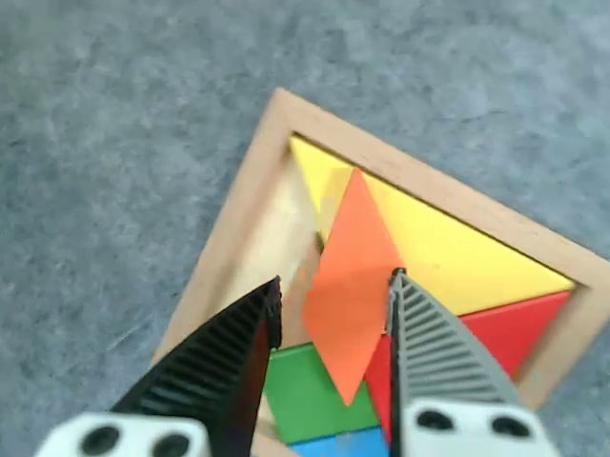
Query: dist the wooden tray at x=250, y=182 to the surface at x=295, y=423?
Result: about 8.7 cm
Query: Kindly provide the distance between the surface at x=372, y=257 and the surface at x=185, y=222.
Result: about 6.6 cm
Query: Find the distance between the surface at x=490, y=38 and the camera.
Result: about 12.4 cm
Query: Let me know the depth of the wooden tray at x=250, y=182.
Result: about 13.7 cm
